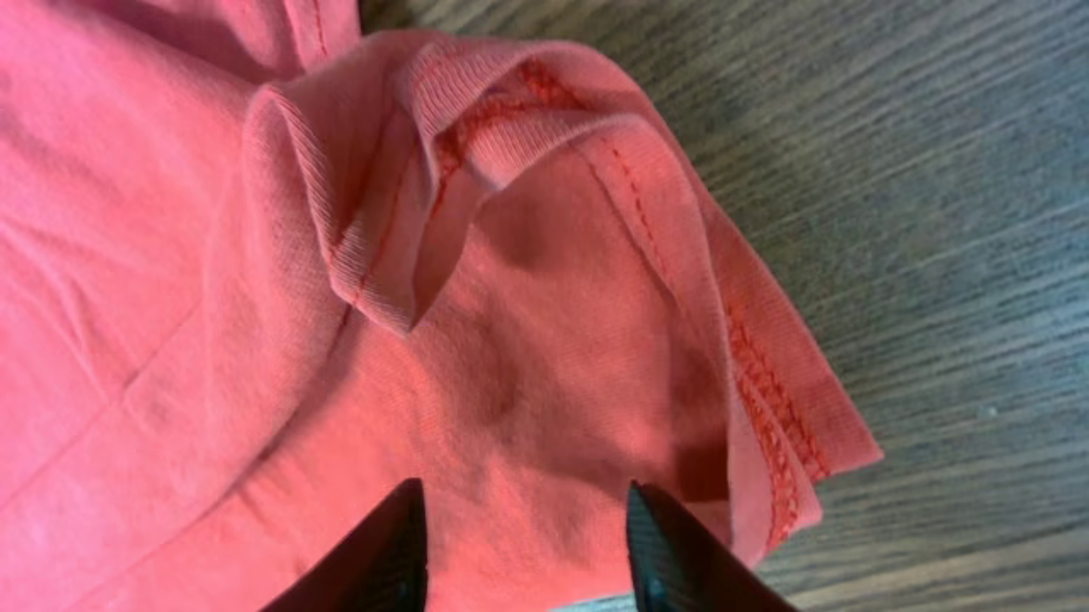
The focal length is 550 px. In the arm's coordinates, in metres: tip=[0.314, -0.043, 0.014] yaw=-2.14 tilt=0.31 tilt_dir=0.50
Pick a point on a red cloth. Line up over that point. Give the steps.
Red cloth: at (383, 269)
Spot straight below the gripper: (569, 440)
Error right in the image ~ -0.027 m
Error up in the image ~ 0.040 m
Image right, in the arm's axes = (cos(yaw), sin(yaw)) = (cos(-2.14), sin(-2.14)) = (-0.539, -0.842)
Image up, in the arm's axes = (-sin(yaw), cos(yaw)) = (0.842, -0.539)
Move = error right * image right + error up * image up = -0.027 * (-0.539, -0.842) + 0.040 * (0.842, -0.539) = (0.048, 0.001) m
Target = tip + move = (0.314, -0.043) + (0.048, 0.001) = (0.362, -0.042) m
Length of the move = sqrt(0.048**2 + 0.001**2) = 0.048 m
Lined up to begin with (within 0.02 m)? 0.048 >= 0.02, so no
